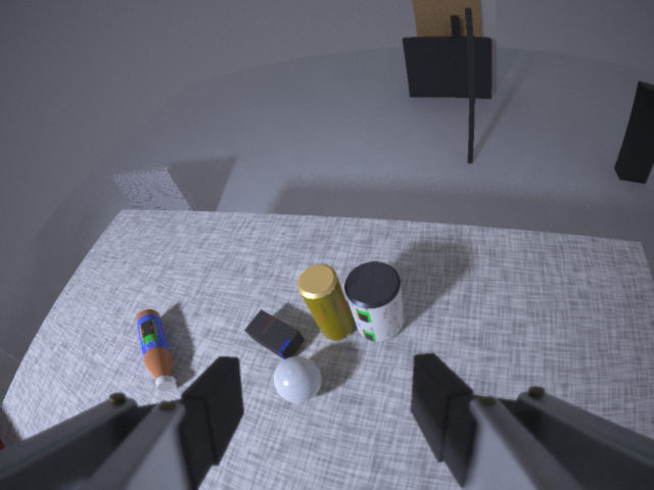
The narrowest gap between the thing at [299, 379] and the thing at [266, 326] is 0.015 meters.
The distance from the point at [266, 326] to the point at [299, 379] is 0.126 meters.
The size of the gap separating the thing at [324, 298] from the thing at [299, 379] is 0.049 meters.
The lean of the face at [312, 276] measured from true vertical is 90 deg.
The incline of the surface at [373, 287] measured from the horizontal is 0 deg.
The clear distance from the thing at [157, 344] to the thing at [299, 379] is 0.192 meters.
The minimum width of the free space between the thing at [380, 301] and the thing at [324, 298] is 0.004 meters.
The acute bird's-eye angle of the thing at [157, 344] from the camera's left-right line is 57 deg.
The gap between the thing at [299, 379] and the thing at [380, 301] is 0.083 meters.
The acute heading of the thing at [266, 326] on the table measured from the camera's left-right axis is 34 deg.
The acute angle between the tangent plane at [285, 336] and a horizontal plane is 1 deg.
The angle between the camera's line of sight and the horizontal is 46 deg.
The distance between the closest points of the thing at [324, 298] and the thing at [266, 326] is 0.029 meters.
